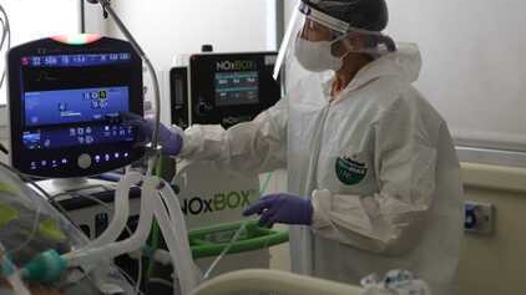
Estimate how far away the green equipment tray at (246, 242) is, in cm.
213.5
